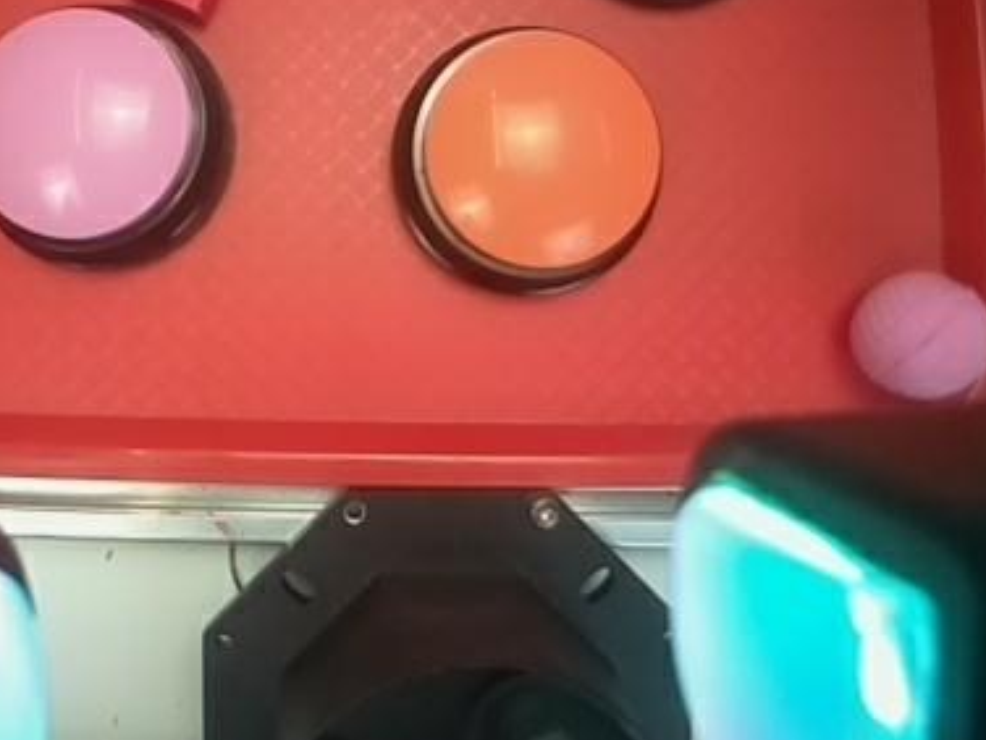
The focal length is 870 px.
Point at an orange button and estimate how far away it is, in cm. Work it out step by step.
Pixel: (533, 148)
Endpoints: (394, 161), (662, 161)
Apparent size = 662 - 394 = 268 px
Actual size ≈ 7.9 cm
Distance = focal length · actual size / apparent size = 870 · 7.9 / 268 = 25.6 cm
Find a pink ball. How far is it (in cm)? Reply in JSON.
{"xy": [924, 334], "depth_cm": 26.2}
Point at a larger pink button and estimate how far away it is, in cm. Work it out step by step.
Pixel: (87, 127)
Endpoints: (81, 9), (81, 240)
Apparent size = 240 - 9 = 231 px
Actual size ≈ 6.9 cm
Distance = focal length · actual size / apparent size = 870 · 6.9 / 231 = 26.0 cm
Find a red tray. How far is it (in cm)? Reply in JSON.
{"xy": [357, 366], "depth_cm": 28.3}
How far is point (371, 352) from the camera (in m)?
0.283
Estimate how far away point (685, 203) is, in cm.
28.6
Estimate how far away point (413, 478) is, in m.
0.268
